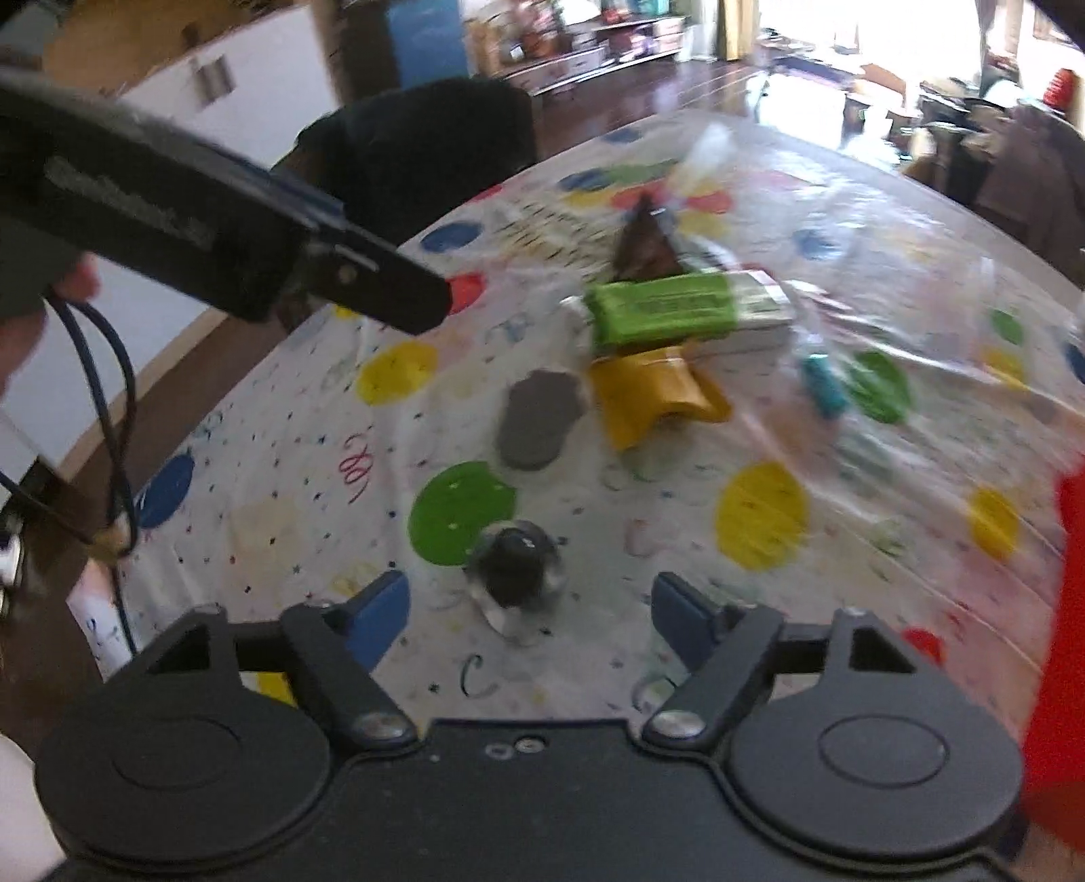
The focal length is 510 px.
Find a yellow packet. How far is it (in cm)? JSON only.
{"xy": [654, 397], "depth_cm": 20.5}
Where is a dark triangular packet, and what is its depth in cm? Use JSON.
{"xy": [641, 245], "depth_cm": 25.7}
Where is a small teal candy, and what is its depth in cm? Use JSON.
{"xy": [823, 387], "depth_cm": 21.8}
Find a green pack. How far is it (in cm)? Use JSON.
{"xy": [661, 309], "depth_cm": 24.1}
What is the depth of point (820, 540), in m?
0.186
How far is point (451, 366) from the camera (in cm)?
25.7
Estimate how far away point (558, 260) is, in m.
0.301
